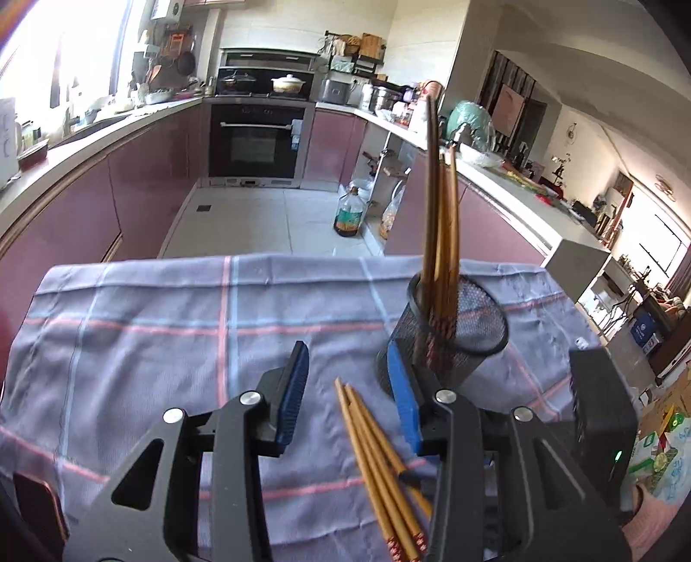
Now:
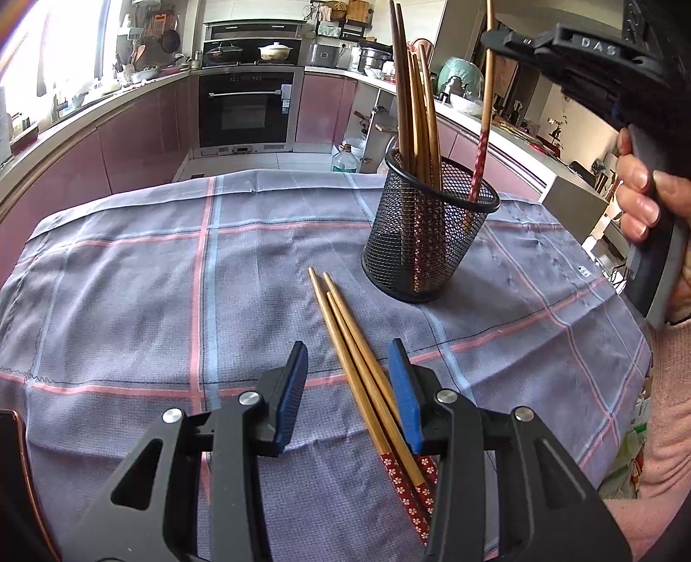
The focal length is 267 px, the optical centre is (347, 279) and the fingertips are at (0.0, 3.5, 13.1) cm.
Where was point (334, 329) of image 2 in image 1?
[352, 441]
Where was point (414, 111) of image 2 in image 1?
[440, 231]
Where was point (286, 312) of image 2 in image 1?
[307, 426]
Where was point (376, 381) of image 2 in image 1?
[387, 485]
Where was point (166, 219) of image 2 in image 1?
[182, 307]
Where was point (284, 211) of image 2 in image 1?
[300, 309]
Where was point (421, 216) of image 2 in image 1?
[433, 359]
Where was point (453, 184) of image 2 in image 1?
[468, 300]
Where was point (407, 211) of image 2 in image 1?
[421, 344]
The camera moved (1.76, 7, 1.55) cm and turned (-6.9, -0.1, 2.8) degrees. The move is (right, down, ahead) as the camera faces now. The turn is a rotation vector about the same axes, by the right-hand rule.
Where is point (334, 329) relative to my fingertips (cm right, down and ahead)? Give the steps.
In image 1: (352, 441)
Lens distortion: too large to triangulate
Estimated depth ≈ 17.9 cm
Right of the camera = (x − centre x) × depth ÷ focal length = (334 − 347) × 17.9 ÷ 267 = -0.9 cm
Down from the camera = (y − centre y) × depth ÷ focal length = (329 − 279) × 17.9 ÷ 267 = 3.4 cm
From the fingertips = (right, down, depth) − fingertips = (-0.9, 3.4, 17.9) − (0.0, 3.5, 13.1) = (-0.9, -0.1, 4.8) cm
Would closing now pinch that exact spot? no
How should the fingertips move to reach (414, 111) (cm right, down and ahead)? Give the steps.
In image 1: (440, 231)
Lens distortion: too large to triangulate
Estimated depth ≈ 17.8 cm
Right of the camera ≈ 5.4 cm
Down from the camera ≈ -13.5 cm
From the fingertips = (right, down, depth) − fingertips = (5.4, -13.5, 17.8) − (0.0, 3.5, 13.1) = (5.4, -17.0, 4.7) cm
Would closing now pinch that exact spot? no
